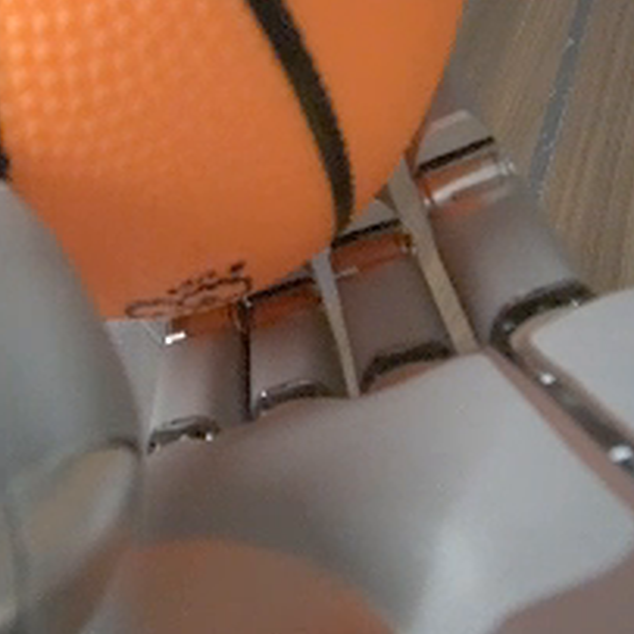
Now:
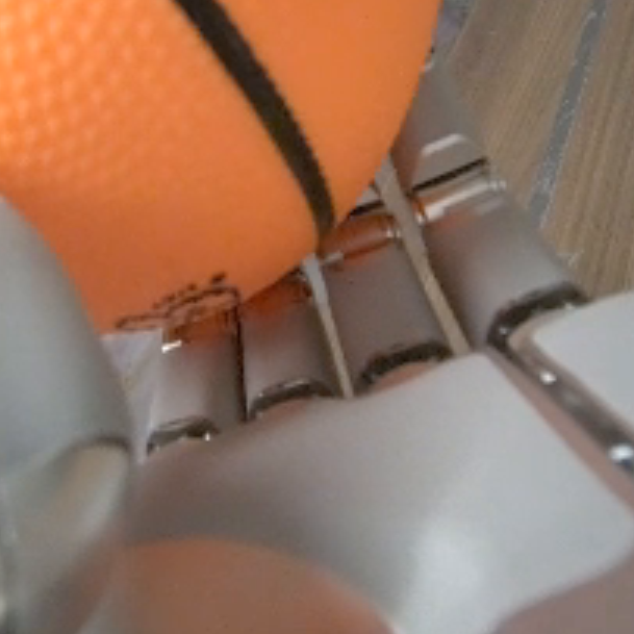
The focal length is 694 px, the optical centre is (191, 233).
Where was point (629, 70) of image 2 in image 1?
[609, 99]
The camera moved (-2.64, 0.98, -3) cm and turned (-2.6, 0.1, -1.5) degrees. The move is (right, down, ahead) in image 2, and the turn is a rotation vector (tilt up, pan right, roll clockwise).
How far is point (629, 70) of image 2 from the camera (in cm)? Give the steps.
Match in image 1: (609, 99)
Lens distortion: small, but non-square pixels can throw off triangulation
Estimated depth ≈ 40.9 cm
